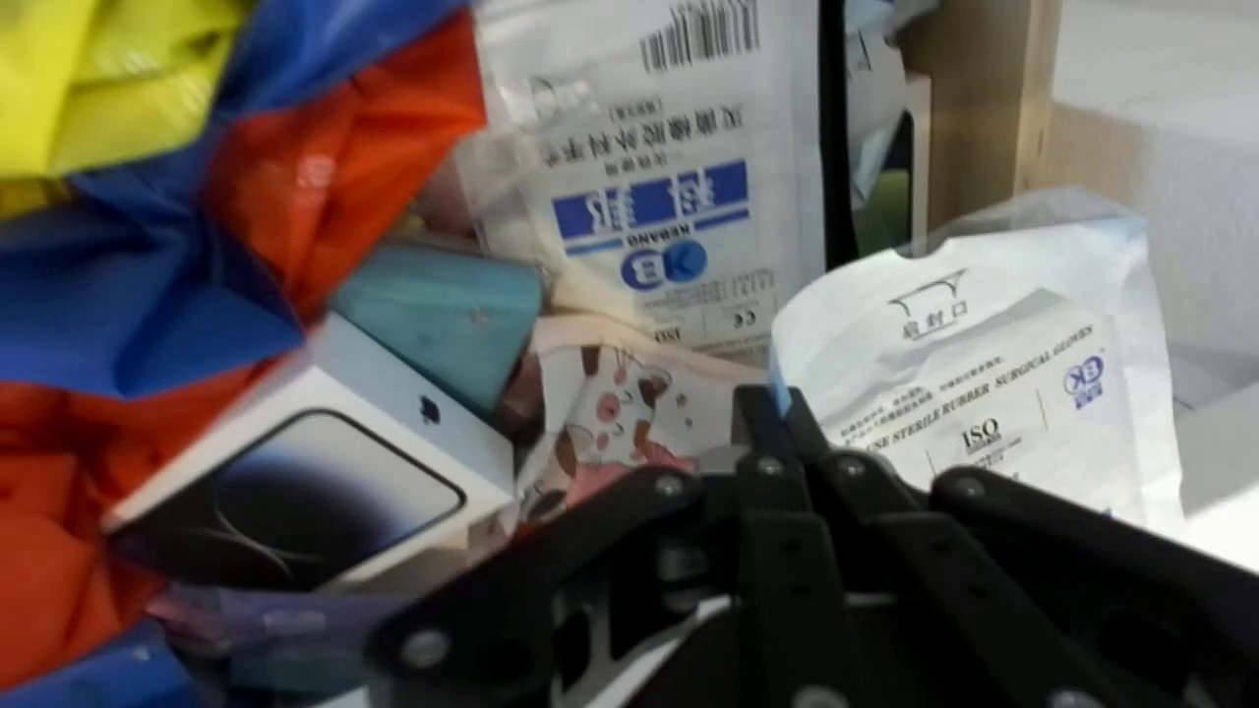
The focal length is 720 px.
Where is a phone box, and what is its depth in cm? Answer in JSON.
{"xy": [347, 468], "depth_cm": 26.0}
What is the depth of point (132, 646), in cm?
29.3
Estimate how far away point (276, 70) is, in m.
0.18
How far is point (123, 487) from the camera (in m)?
0.25
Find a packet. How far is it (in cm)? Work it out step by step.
Location: (640, 173)
Edge pixels: (462, 182), (820, 182)
Span in pixels = 820 - 462 = 358 px
Actual span ≈ 13.7 cm
Distance from the camera = focal length * actual span / span in pixels = 720 * 13.7 / 358 = 27.6 cm
